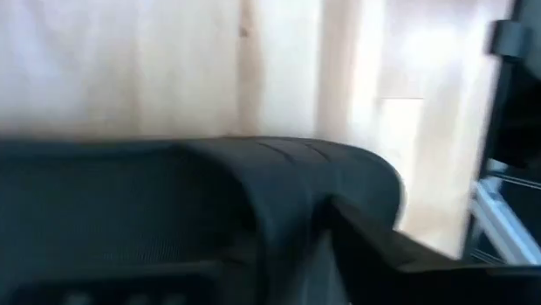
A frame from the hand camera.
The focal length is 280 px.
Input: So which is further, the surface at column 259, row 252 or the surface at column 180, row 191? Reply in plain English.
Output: the surface at column 180, row 191
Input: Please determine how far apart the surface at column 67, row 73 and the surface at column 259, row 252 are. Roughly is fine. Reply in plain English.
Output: It comes to 10 cm.
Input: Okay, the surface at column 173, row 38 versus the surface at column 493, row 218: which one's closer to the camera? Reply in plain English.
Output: The surface at column 173, row 38 is in front.
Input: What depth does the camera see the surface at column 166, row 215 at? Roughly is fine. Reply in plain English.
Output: Somewhere near 12 cm.
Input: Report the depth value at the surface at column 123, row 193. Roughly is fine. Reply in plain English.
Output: About 11 cm from the camera.
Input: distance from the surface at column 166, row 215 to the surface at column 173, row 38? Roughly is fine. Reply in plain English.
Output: About 7 cm.
